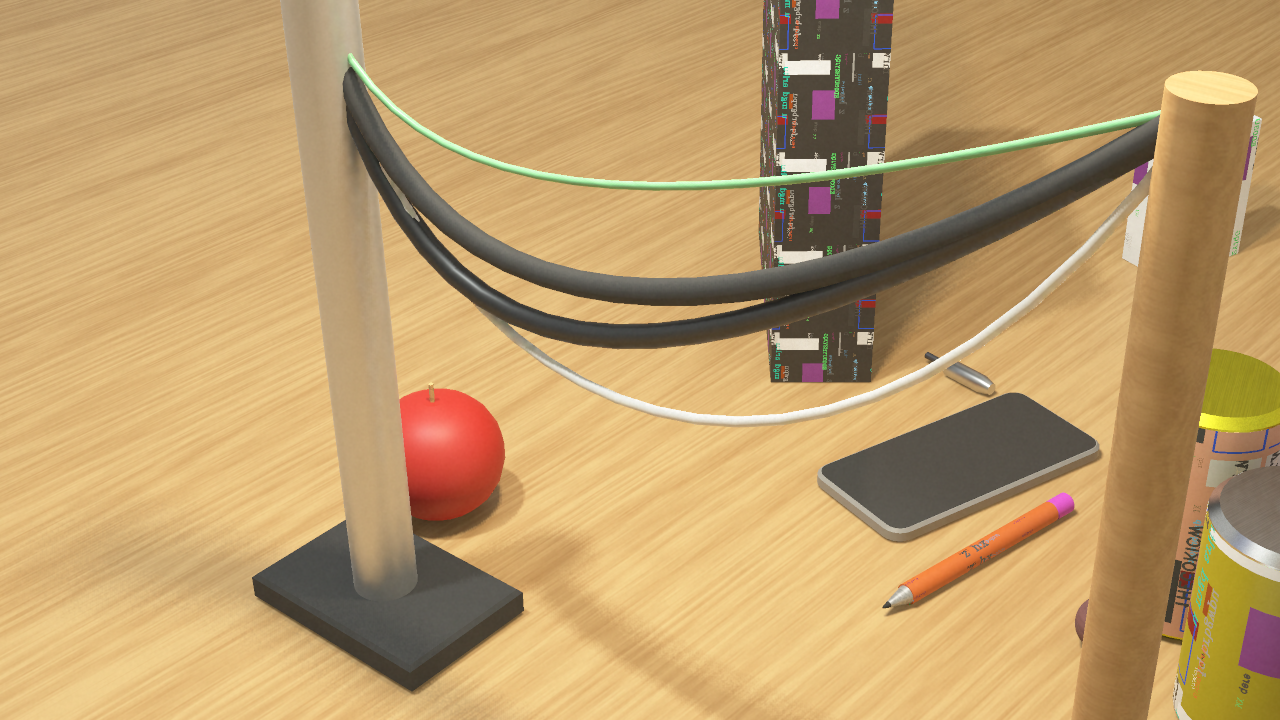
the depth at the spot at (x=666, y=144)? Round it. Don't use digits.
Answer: Fifty-one inches
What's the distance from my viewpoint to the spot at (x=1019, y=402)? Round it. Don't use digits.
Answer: Thirty-eight inches
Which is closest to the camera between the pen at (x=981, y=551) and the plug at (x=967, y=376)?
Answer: The pen
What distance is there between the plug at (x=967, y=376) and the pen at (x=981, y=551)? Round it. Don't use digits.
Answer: Six inches
